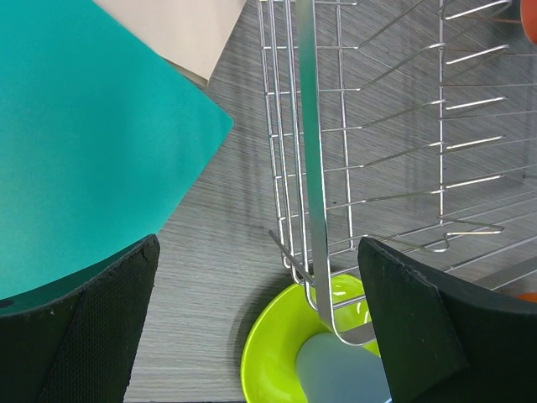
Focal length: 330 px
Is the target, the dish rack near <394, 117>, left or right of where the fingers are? The lateral correction needed for the dish rack near <394, 117> is to the right.
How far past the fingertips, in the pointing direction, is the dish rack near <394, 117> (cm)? Moving straight along its axis, the tool tip reaches the level of the dish rack near <394, 117> after 18.4 cm.
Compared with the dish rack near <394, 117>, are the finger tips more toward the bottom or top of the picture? The finger tips are closer to the bottom edge than the dish rack near <394, 117>.
